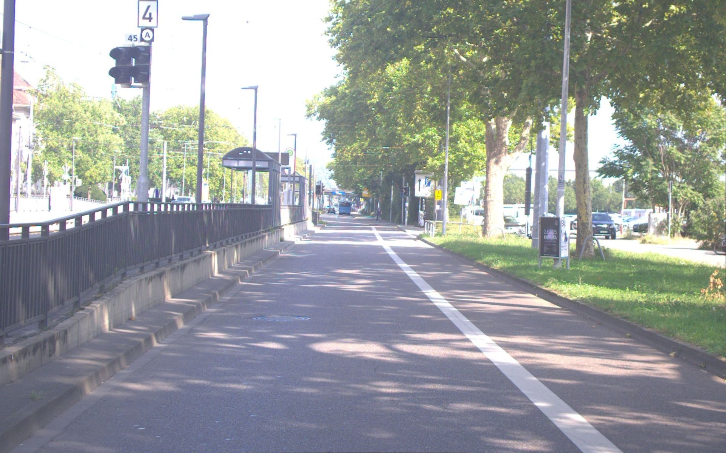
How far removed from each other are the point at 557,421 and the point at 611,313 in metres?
8.48

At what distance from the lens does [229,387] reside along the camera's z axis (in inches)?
423

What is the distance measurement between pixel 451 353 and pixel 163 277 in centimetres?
517

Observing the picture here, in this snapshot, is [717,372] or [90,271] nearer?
[717,372]

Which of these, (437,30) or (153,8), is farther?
(437,30)

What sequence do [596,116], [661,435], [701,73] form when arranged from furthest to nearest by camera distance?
1. [701,73]
2. [596,116]
3. [661,435]

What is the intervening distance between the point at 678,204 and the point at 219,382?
235 ft

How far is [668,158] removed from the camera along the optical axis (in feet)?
253

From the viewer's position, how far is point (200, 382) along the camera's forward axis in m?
11.2

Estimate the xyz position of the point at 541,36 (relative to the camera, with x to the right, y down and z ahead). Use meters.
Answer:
(4.48, -4.57, 32.06)

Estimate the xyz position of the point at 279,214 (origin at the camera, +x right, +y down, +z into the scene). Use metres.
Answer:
(-2.79, -0.26, 44.65)

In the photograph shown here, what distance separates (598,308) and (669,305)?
1.01 meters

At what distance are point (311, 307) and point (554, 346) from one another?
6036 millimetres

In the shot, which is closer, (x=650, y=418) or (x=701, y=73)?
(x=650, y=418)

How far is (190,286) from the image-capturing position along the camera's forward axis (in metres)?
20.0

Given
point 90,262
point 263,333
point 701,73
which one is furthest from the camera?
point 701,73

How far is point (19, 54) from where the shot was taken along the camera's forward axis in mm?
10673

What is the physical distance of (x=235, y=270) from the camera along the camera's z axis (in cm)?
2670

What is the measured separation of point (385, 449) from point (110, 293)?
6940 millimetres

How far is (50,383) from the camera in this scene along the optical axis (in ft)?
32.7

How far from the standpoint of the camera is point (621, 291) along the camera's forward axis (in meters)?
20.9

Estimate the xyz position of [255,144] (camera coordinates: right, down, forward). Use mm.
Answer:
(-3822, -2795, 46988)

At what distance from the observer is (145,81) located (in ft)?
60.9
